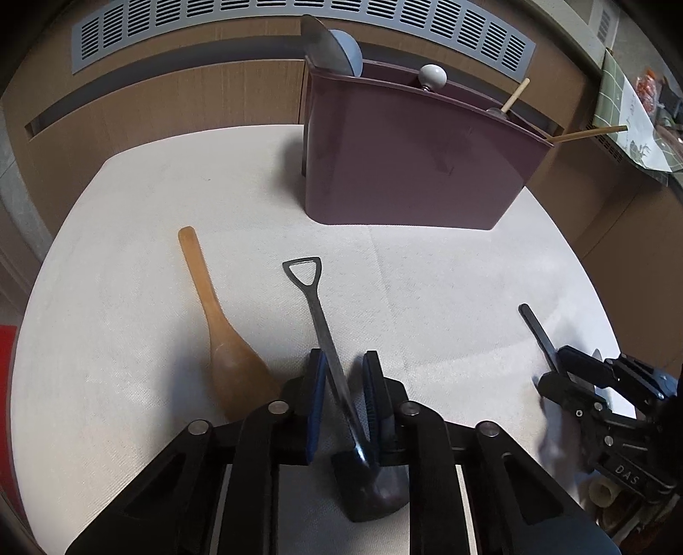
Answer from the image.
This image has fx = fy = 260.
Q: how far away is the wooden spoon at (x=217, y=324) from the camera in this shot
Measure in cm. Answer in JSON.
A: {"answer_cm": 12.2}
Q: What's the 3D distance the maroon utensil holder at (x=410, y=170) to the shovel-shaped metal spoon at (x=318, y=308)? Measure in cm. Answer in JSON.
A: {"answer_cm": 10.0}
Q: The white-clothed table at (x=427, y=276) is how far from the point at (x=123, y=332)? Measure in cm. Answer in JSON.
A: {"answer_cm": 19.4}
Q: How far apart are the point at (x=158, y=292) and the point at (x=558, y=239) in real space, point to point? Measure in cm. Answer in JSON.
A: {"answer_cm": 40.6}
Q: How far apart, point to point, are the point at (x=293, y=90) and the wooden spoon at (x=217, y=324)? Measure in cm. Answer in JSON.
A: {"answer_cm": 26.3}
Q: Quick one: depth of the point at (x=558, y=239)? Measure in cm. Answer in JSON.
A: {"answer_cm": 24.4}
